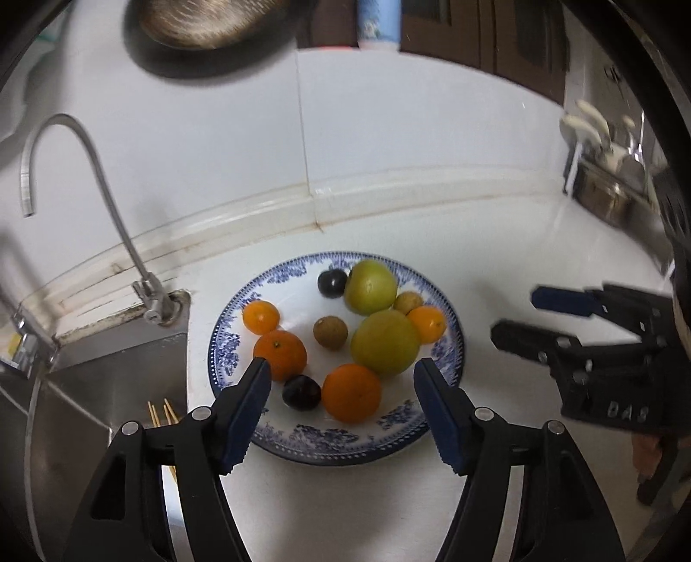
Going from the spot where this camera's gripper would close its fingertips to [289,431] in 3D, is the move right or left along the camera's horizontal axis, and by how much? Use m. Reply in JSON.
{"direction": "left", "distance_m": 0.036}

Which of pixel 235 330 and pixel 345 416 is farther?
pixel 235 330

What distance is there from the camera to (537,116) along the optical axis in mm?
354

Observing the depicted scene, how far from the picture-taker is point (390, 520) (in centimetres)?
12.1

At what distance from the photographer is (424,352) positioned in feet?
0.679

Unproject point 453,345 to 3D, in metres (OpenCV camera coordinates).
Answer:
(0.091, 0.043, 0.202)

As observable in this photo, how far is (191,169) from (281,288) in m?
0.193

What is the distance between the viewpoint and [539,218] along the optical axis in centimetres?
39.6

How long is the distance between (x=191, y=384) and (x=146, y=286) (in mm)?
129

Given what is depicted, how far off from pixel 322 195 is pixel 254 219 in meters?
0.099

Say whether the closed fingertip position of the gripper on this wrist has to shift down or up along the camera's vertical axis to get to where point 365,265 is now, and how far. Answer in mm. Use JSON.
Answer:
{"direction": "up", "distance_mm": 59}

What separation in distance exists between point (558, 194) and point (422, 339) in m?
0.683

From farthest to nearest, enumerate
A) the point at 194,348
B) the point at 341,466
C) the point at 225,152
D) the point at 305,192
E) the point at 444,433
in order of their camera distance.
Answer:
the point at 305,192, the point at 225,152, the point at 194,348, the point at 341,466, the point at 444,433

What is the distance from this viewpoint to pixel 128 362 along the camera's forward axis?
0.251 meters

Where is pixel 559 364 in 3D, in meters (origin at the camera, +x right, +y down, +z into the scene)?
(0.092, 0.030, 0.082)

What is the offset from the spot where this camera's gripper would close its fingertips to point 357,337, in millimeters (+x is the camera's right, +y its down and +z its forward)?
(11, -4, 54)

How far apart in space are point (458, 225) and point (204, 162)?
36.2 centimetres

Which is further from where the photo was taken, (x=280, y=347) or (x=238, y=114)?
(x=238, y=114)

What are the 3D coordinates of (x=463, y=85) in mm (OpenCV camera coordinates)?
(189, -326, 288)

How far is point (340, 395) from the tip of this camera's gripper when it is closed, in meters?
0.037

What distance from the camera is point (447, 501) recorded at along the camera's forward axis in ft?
0.411

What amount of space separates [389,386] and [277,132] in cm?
30.3

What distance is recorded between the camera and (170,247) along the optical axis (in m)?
0.302

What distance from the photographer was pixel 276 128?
0.271 m

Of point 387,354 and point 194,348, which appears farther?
point 194,348

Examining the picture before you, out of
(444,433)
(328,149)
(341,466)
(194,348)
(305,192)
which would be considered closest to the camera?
(444,433)

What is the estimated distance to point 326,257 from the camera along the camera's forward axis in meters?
0.295
